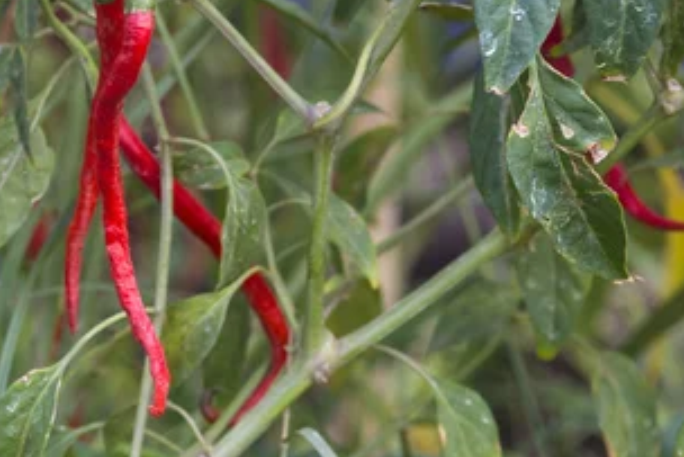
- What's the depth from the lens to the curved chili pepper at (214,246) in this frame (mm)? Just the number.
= 844
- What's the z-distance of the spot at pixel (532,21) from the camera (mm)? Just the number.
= 673
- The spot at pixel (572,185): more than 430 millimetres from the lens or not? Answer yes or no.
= Yes
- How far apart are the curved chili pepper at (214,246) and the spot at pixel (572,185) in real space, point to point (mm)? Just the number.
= 170
